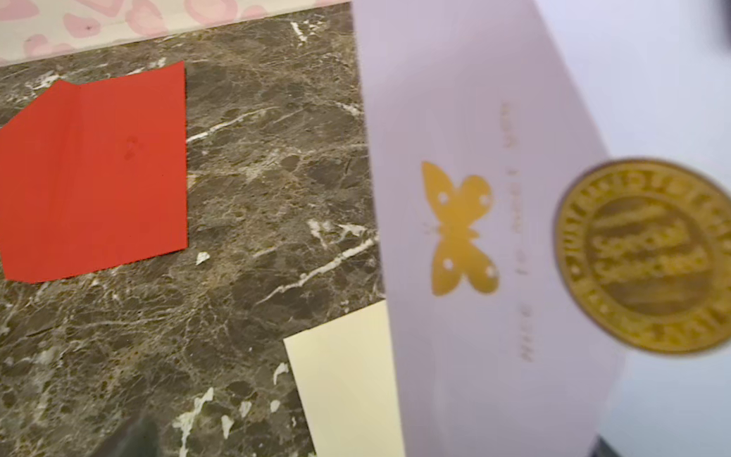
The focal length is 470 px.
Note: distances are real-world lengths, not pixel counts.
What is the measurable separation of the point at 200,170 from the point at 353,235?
144 millimetres

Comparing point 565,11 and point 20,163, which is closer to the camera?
point 565,11

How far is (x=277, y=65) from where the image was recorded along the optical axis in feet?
1.512

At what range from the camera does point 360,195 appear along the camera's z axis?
0.373 metres

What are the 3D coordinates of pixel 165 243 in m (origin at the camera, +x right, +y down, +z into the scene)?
(-0.150, 0.009, 0.351)

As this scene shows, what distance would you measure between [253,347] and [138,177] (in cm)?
17.6

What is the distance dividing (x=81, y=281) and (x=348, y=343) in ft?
0.650

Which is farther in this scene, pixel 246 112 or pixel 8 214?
pixel 246 112

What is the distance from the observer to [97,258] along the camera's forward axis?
1.133 feet

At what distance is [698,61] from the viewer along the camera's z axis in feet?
0.227

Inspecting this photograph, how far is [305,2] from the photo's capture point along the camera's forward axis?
53.9 centimetres

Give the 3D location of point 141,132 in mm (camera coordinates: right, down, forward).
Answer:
(-202, -81, 411)

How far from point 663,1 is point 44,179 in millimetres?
436

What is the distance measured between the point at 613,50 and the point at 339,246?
0.937 ft

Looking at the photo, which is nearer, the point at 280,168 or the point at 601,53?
the point at 601,53

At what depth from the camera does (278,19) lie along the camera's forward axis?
507 millimetres

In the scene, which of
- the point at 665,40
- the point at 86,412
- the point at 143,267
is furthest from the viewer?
the point at 143,267

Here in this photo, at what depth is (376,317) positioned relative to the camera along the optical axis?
1.051 ft

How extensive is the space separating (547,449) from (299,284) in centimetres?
26.2

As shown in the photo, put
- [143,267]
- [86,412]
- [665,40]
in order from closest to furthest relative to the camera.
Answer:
1. [665,40]
2. [86,412]
3. [143,267]

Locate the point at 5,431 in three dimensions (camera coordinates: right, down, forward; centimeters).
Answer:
(-21.5, 11.2, 28.8)

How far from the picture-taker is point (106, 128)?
1.358 feet

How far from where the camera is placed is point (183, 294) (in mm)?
331
